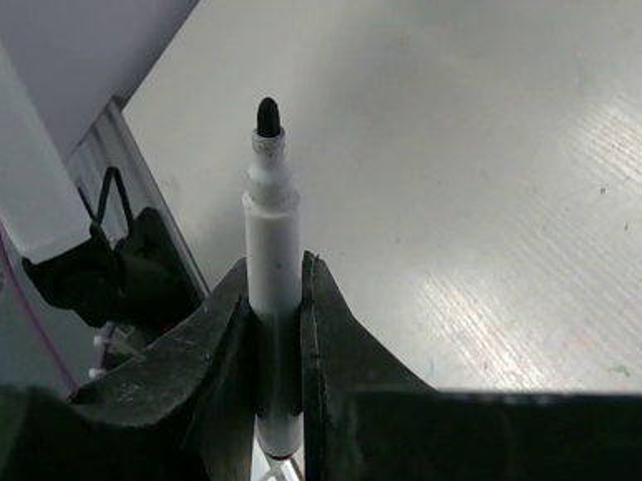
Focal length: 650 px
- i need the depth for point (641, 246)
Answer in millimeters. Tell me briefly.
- The range from the camera to point (641, 246) is 367 millimeters.
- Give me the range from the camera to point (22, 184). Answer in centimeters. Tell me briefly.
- The distance between the lens and point (22, 184) is 44 centimeters.
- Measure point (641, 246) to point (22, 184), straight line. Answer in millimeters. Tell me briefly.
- The 3D distance between point (641, 246) and point (22, 184) comes to 394 millimeters.
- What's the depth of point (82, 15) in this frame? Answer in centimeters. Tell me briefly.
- Relative to the camera, point (82, 15) sits at a depth of 70 centimeters.
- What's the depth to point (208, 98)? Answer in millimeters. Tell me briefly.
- The camera is separated from point (208, 98) by 665 millimeters.
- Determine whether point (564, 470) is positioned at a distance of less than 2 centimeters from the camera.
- no
